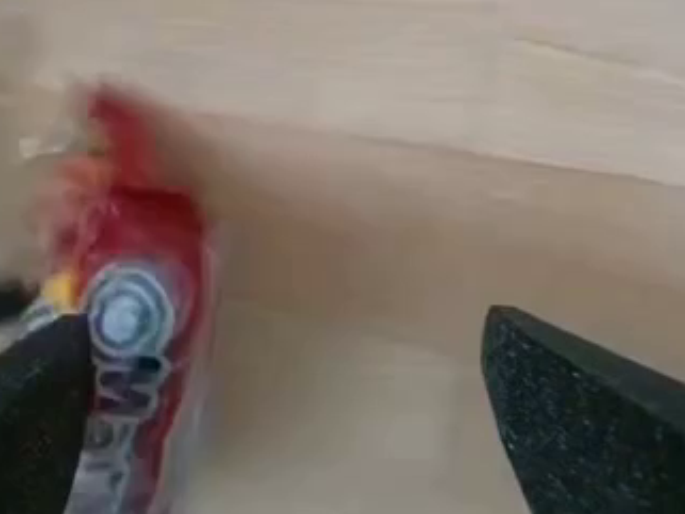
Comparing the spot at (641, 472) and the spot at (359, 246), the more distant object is the spot at (359, 246).
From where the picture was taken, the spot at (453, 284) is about 6.7 inches away.
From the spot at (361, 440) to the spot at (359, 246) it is 1.9 inches.
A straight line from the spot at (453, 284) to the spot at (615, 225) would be 1.4 inches long.
